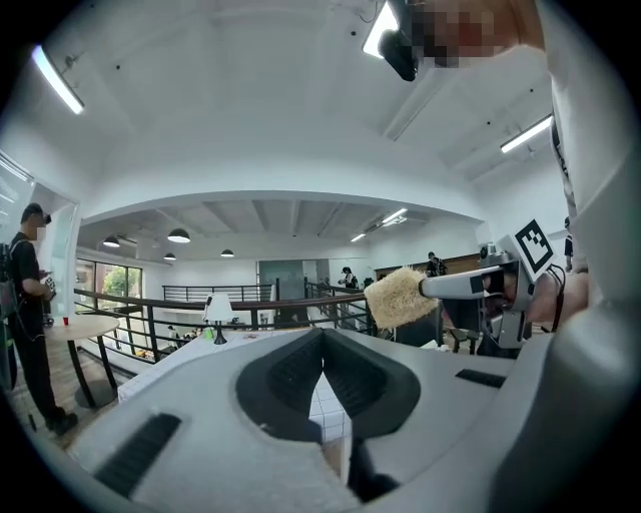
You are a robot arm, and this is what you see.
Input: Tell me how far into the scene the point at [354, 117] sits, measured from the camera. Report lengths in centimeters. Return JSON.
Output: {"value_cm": 190.2}
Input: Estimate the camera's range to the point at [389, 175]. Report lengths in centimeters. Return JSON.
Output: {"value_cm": 194.5}
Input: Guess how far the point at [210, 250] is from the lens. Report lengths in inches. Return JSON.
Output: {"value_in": 223.4}
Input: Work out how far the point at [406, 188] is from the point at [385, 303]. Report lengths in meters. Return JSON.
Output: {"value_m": 2.372}
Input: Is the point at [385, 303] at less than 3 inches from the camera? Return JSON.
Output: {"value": false}
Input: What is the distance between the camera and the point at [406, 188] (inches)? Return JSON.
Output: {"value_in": 77.6}
